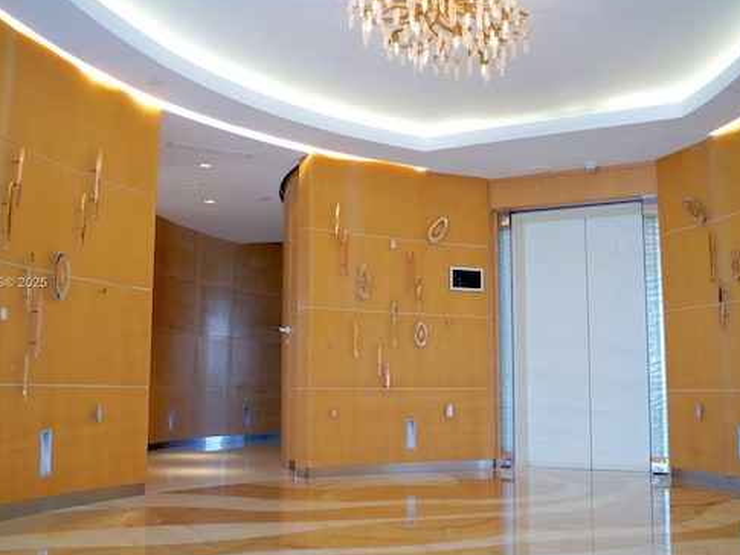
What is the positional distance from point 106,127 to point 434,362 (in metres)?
5.33

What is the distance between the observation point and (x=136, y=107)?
8267mm

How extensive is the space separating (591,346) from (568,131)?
3220mm

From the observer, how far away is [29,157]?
682 centimetres

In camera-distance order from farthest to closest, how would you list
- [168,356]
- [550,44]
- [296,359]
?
1. [168,356]
2. [296,359]
3. [550,44]

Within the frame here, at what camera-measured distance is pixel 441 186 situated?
37.4 feet

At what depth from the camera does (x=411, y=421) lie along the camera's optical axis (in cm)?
1072

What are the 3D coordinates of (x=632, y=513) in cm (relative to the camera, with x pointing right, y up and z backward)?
(234, -210, -733)

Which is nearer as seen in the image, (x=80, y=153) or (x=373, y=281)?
(x=80, y=153)

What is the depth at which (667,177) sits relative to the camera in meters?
10.7

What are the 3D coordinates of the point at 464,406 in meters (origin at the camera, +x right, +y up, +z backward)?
(1.29, -1.76, -11.15)

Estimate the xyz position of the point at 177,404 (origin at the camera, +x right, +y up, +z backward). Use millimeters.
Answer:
(-3378, -2238, -14174)

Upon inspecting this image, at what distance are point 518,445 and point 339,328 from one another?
322 centimetres

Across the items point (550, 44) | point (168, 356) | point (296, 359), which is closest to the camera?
point (550, 44)

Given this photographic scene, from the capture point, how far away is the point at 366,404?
10376 millimetres

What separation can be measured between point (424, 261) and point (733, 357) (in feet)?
13.0

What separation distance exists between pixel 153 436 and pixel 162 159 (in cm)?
536

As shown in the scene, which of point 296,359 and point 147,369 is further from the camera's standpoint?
point 296,359

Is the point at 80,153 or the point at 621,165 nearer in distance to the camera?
the point at 80,153

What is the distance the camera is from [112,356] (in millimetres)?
7760

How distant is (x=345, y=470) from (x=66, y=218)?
4746 millimetres

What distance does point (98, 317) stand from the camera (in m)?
7.60

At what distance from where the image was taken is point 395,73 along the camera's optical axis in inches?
342
